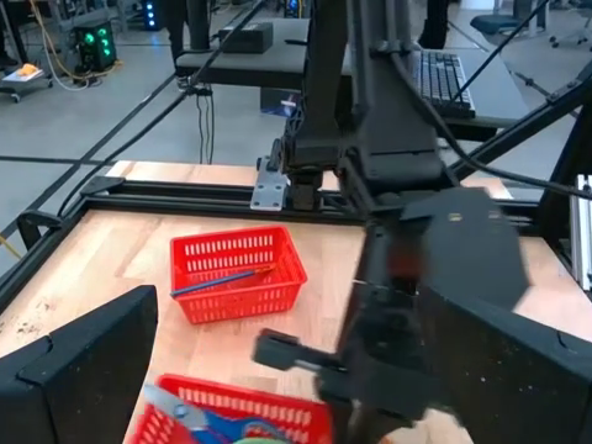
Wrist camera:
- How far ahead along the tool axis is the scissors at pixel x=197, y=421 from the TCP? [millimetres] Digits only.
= 161
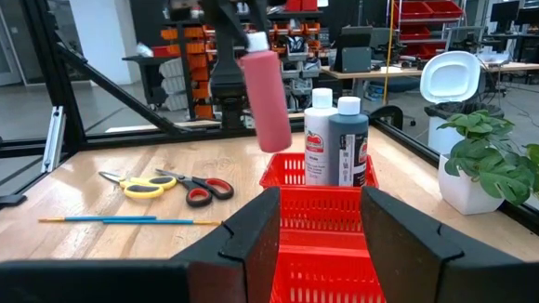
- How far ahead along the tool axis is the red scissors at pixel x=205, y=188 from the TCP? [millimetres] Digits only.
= 336
